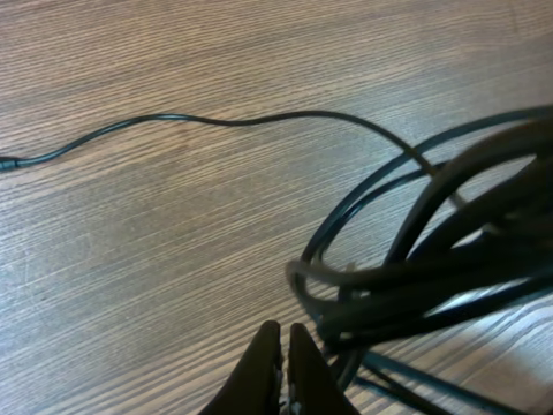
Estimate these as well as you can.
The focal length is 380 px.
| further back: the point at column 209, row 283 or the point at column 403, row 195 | the point at column 403, row 195 |
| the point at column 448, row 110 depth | 31.9 cm |
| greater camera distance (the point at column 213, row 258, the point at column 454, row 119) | the point at column 454, row 119 |
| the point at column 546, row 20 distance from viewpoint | 35.5 cm |
